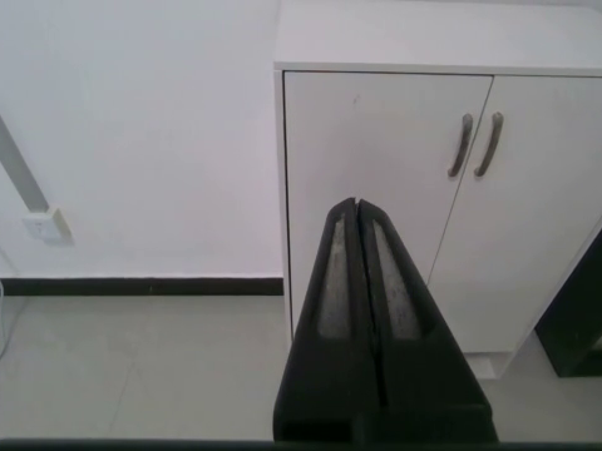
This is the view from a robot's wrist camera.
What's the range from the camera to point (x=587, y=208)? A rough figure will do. 0.58 m
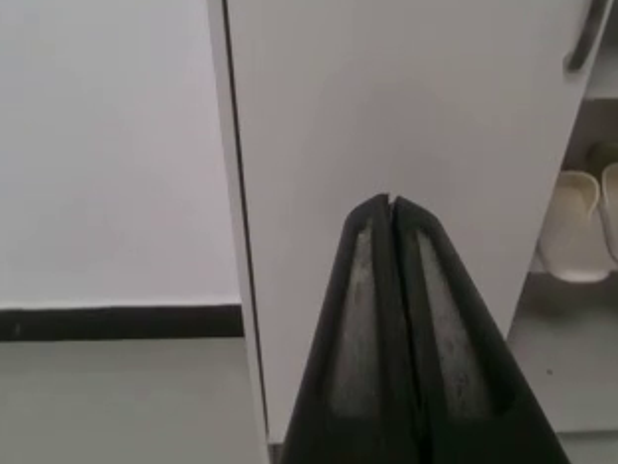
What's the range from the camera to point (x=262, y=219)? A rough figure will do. 0.48 m
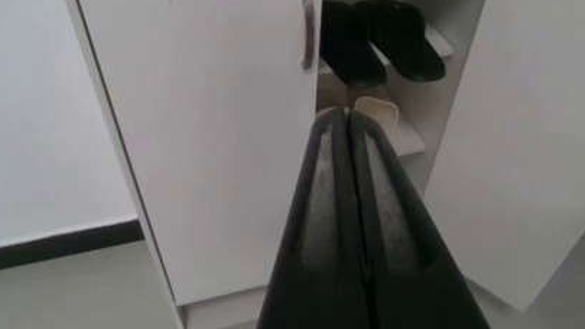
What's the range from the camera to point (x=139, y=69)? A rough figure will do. 0.48 m
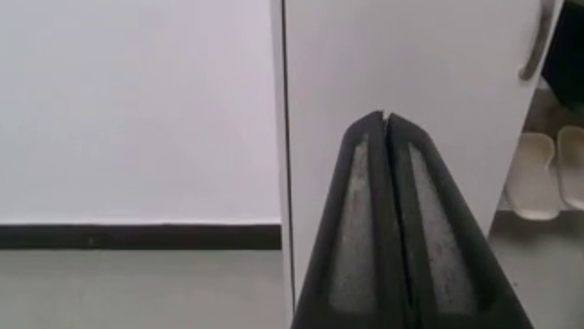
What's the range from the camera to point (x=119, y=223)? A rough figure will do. 1.08 m
